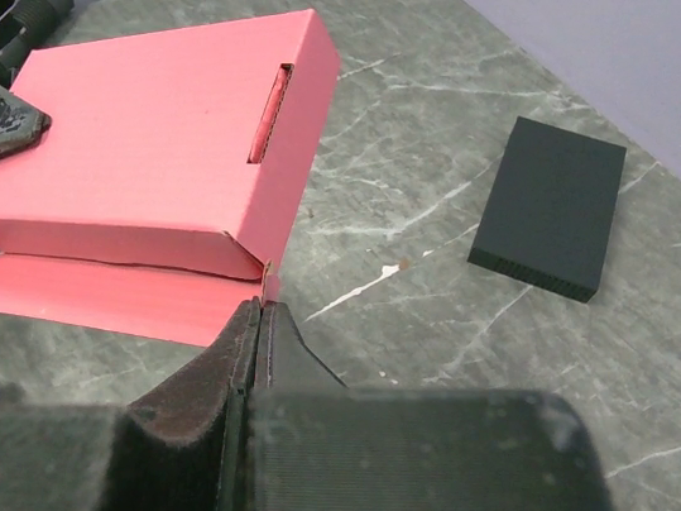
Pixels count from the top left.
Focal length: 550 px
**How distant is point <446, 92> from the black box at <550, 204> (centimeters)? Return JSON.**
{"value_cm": 17.5}

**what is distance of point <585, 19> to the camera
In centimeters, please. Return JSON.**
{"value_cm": 55.2}

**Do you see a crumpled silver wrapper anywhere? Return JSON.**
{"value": false}

